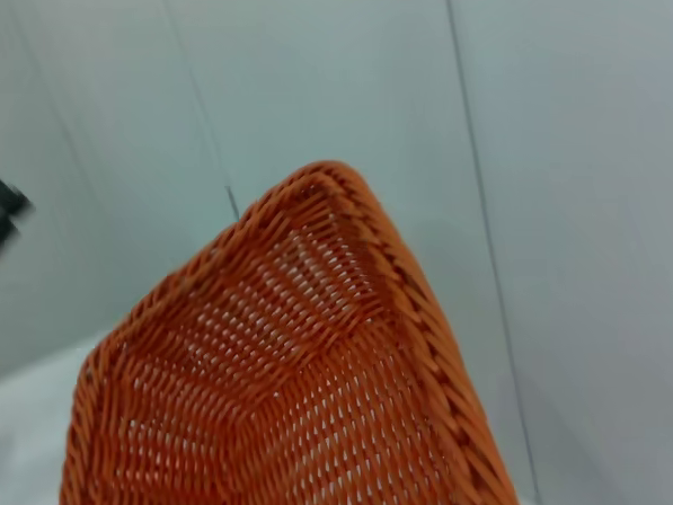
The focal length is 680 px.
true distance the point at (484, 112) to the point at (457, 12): 1.9 in
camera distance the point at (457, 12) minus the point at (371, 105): -3.5 in
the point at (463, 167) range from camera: 14.5 in
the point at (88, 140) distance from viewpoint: 37.3 in
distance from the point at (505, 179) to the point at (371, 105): 4.3 in
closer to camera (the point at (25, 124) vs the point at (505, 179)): the point at (505, 179)
